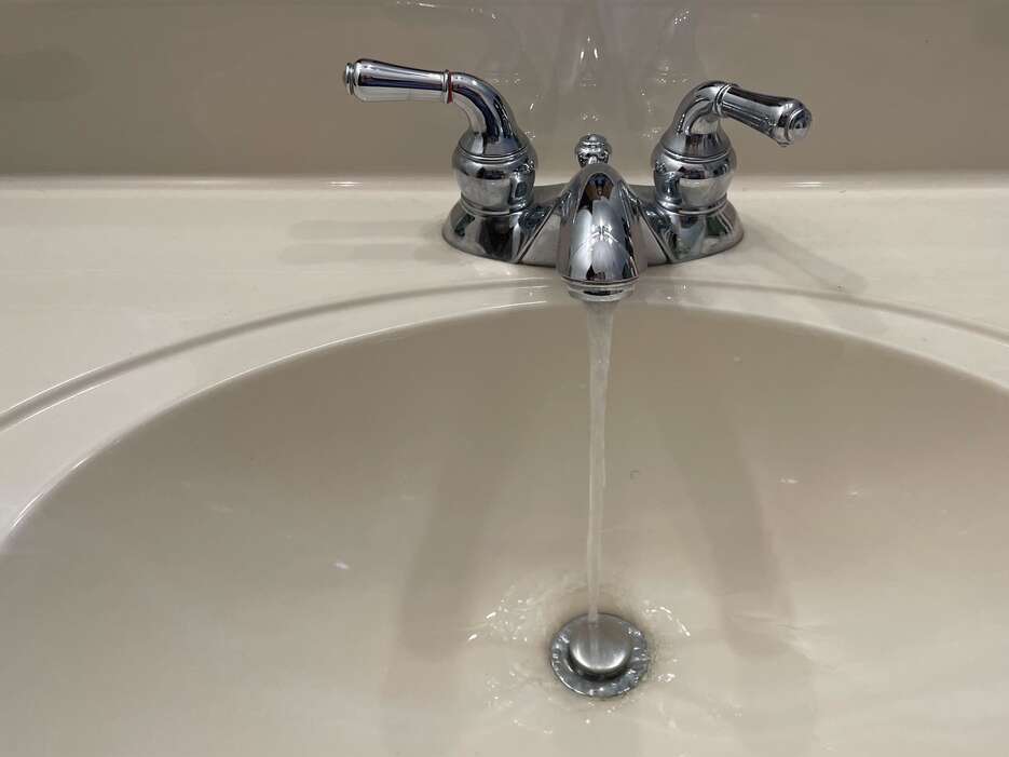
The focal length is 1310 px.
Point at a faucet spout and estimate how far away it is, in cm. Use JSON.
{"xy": [599, 229], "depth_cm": 71.1}
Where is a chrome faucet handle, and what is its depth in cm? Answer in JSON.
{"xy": [483, 137], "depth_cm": 74.8}
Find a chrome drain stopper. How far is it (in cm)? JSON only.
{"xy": [599, 656], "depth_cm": 79.3}
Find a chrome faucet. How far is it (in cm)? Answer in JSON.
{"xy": [598, 192], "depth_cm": 72.6}
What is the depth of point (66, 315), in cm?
74.5
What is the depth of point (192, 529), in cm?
70.8
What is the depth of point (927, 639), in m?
0.746
